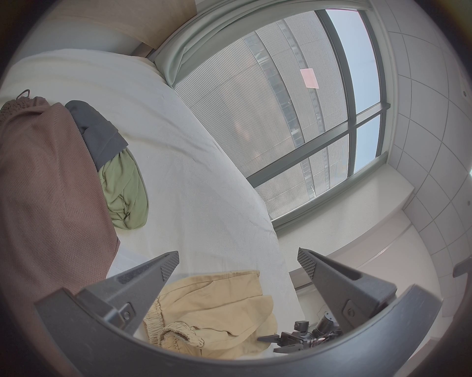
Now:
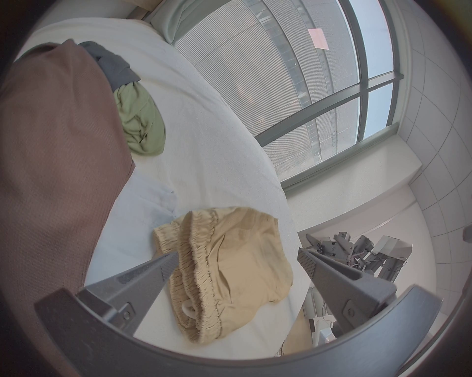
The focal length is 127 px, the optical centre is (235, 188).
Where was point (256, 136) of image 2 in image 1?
[250, 176]
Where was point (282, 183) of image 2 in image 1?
[275, 222]
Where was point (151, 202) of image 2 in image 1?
hidden
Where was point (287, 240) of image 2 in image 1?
[274, 287]
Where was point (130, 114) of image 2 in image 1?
[114, 193]
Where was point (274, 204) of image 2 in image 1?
[262, 251]
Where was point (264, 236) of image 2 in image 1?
[246, 291]
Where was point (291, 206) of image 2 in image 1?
[284, 244]
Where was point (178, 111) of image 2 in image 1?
[165, 172]
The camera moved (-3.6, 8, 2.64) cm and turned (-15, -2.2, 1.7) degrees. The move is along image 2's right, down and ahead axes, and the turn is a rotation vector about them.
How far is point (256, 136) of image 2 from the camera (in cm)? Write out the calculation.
Same point in image 1: (250, 176)
Lens distortion: small
Corrected for the turn = (250, 176) rotated by (15, 2.2, -1.7) degrees = (255, 140)
Parallax in y = 140 - 136 = 4 px, too small to triangulate
Estimated depth ~ 148.5 cm
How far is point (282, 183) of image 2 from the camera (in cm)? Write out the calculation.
Same point in image 1: (275, 222)
Lens distortion: small
Corrected for the turn = (275, 222) rotated by (15, 2.2, -1.7) degrees = (280, 187)
Parallax in y = 187 - 183 = 4 px, too small to triangulate
Estimated depth ~ 207.2 cm
